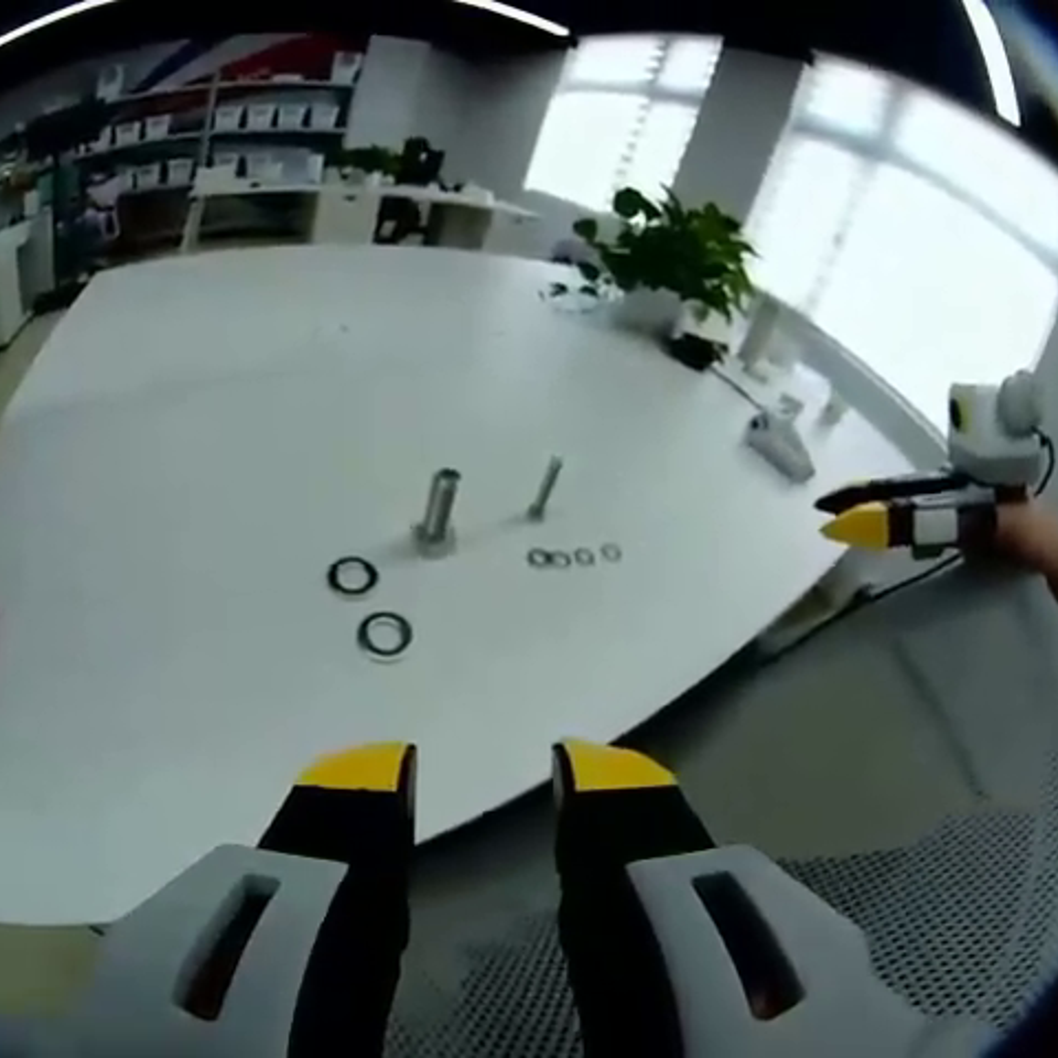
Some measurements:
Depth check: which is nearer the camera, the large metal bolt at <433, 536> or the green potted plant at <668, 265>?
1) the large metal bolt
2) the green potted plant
1) the large metal bolt
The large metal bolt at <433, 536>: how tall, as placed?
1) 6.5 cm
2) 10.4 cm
1) 6.5 cm
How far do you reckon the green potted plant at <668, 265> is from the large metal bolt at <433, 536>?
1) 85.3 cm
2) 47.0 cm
1) 85.3 cm
